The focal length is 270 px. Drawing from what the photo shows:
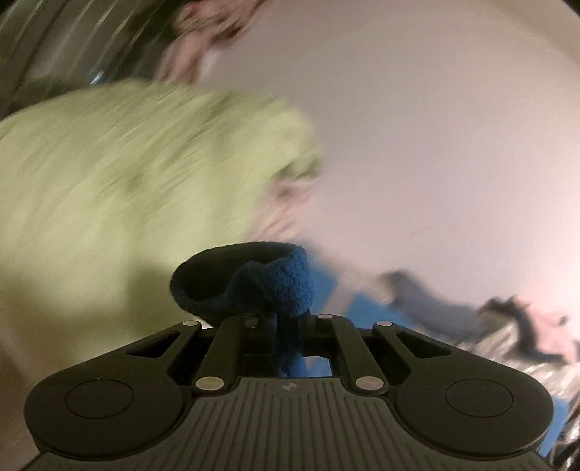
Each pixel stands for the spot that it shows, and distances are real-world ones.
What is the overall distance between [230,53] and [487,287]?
143.6cm

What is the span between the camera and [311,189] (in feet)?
2.83

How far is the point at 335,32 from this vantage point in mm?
866

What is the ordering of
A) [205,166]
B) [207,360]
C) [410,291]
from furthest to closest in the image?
[410,291] → [205,166] → [207,360]

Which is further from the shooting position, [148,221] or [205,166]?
[205,166]

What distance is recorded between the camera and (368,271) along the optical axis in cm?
89.3

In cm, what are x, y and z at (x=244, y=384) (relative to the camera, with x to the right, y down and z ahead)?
(-1.1, 3.5, 6.0)

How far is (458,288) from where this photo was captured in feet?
2.62

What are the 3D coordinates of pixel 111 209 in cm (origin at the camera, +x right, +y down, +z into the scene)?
(-19.1, -3.7, 24.4)

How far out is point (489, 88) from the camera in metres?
0.69

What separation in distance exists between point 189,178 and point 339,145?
2.458 ft

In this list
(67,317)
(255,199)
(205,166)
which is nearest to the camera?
(67,317)

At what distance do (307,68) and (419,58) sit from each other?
0.46 metres

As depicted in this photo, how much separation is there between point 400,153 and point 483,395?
0.97 metres

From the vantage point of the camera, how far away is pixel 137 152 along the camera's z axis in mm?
283

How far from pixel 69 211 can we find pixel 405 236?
906mm

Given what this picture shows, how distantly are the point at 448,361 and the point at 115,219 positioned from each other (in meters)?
0.30

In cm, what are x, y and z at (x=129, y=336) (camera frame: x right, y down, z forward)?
(-16.4, 9.6, 23.2)

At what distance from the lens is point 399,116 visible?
0.86 m

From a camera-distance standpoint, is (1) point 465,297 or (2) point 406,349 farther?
(1) point 465,297

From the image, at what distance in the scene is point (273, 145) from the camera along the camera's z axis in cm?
41.2

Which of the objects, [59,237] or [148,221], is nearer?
[59,237]

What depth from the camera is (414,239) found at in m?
0.86
